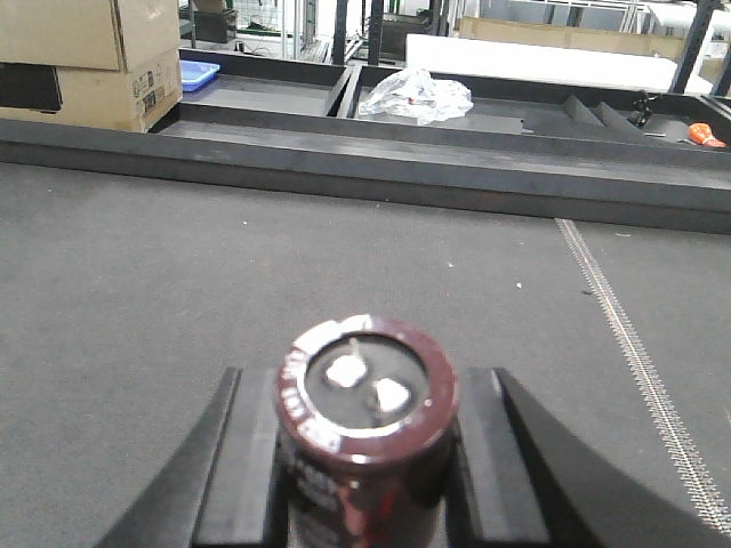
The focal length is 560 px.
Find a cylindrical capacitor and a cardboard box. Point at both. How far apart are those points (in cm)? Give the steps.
Cylindrical capacitor: pixel (367, 394), depth ≈ 9.3 cm
Cardboard box: pixel (115, 99), depth ≈ 92.0 cm
Offset in the image plane ≈ 49.0 cm
Depth offset = 92.0 − 9.3 = 82.7 cm
Straight-line distance = √(offset in the image plane² + depth offset²) = √(49.0² + 82.7²) = 96.1 cm
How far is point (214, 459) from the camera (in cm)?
8.7
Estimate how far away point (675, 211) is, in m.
0.885
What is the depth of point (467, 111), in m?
1.565
